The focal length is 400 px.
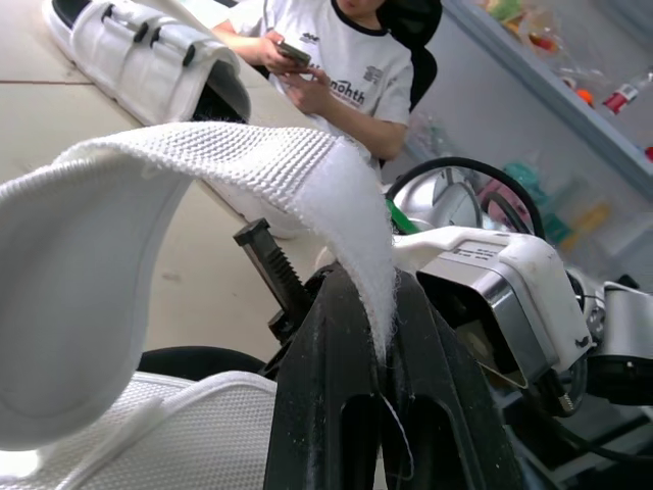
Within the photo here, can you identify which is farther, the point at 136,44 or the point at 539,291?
the point at 136,44

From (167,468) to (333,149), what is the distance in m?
0.090

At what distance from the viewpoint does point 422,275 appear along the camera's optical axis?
142 mm

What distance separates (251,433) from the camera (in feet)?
0.375

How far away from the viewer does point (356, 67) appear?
101.4 centimetres

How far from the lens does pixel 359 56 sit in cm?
101.6

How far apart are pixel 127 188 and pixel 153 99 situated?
0.257m

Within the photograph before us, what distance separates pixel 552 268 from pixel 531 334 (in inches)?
0.80

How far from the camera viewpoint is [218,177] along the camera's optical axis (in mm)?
59

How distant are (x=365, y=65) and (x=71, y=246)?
1.061 metres

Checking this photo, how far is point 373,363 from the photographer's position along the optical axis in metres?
0.063

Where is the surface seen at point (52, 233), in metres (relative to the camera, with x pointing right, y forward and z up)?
(-0.048, 0.070, 0.002)

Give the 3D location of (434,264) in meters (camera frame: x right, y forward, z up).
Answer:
(0.038, 0.140, -0.006)

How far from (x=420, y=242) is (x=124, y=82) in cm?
26.0

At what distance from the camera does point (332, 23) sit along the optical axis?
100.2 centimetres

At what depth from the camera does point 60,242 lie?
2.87 inches

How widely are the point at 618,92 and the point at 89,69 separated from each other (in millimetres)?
1438

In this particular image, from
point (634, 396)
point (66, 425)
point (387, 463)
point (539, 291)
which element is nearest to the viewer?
point (387, 463)

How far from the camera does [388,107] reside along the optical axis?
104.1 cm

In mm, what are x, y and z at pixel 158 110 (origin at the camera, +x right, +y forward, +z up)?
(-124, 295, 100)

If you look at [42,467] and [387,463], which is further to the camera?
[42,467]

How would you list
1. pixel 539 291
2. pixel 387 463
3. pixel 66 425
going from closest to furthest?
pixel 387 463 < pixel 66 425 < pixel 539 291

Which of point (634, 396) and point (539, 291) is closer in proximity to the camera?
point (539, 291)
